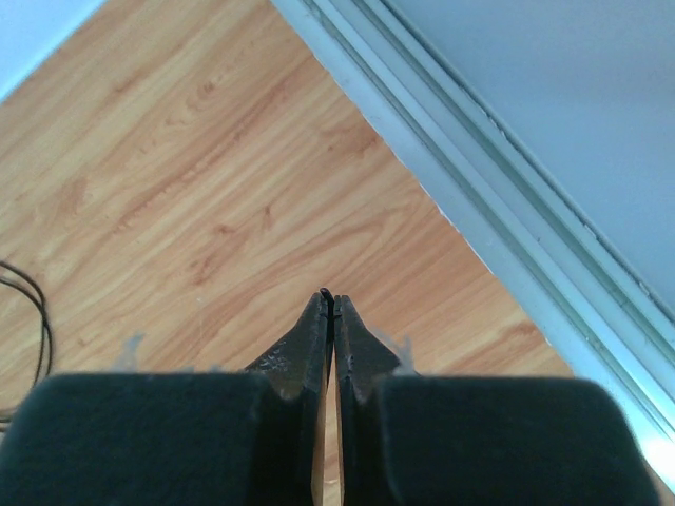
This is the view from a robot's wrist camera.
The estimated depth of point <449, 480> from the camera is 29 mm.
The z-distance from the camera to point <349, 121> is 307 mm.
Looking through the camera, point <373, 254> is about 289 mm away.
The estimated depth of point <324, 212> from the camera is 303 mm.
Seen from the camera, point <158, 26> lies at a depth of 367 mm.
